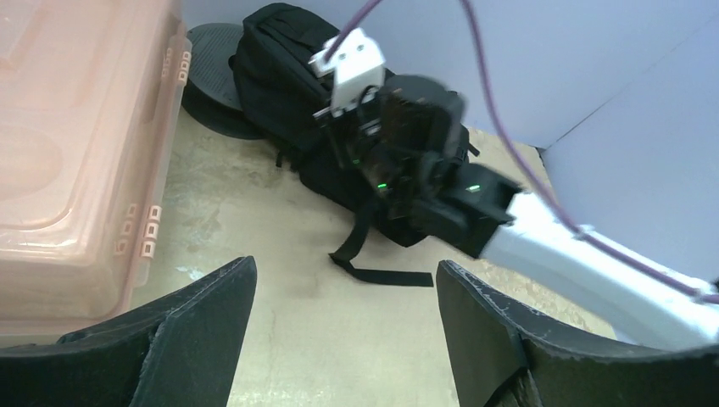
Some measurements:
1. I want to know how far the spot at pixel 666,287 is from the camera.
Roughly 29.3 centimeters
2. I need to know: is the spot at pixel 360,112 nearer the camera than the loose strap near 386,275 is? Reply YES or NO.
YES
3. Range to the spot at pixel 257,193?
Roughly 55.7 centimeters
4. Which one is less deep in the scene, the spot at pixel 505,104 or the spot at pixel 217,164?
The spot at pixel 217,164
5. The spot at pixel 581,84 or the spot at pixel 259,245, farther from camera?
The spot at pixel 581,84
